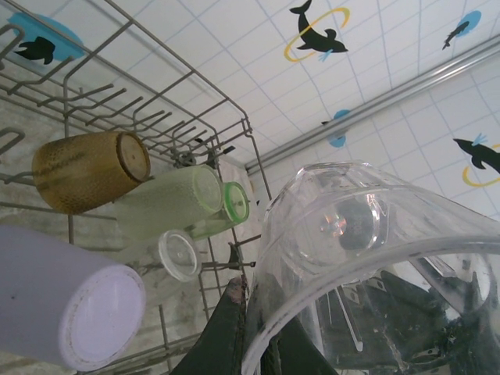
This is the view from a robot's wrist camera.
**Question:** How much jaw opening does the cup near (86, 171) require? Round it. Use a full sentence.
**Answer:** The real-world width of the cup near (86, 171) is close to 6 cm.

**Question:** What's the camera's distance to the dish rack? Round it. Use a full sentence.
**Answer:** The estimated depth of the dish rack from the camera is 39 cm.

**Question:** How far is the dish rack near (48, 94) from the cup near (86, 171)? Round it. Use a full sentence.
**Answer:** A string stretched from the dish rack near (48, 94) to the cup near (86, 171) would measure 21 cm.

